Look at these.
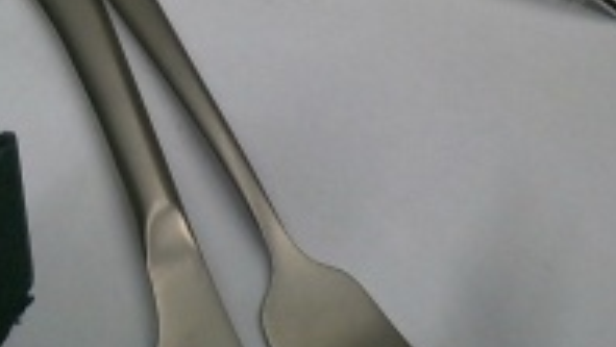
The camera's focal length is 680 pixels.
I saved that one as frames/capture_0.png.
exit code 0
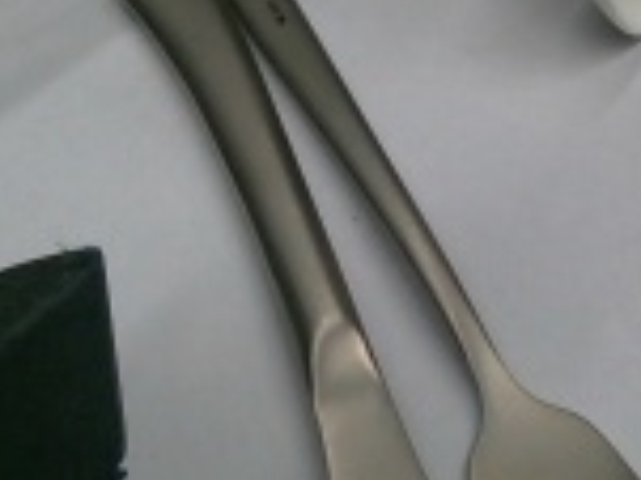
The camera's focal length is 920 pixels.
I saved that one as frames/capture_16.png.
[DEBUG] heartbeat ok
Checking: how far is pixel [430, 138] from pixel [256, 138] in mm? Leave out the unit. 33
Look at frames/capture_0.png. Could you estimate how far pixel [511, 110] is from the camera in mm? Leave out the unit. 174
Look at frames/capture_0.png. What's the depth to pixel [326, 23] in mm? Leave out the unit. 187
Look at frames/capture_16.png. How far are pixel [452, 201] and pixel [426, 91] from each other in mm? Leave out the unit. 29
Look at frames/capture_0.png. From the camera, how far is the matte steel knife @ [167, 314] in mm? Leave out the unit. 134
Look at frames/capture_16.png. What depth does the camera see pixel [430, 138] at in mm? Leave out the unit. 175
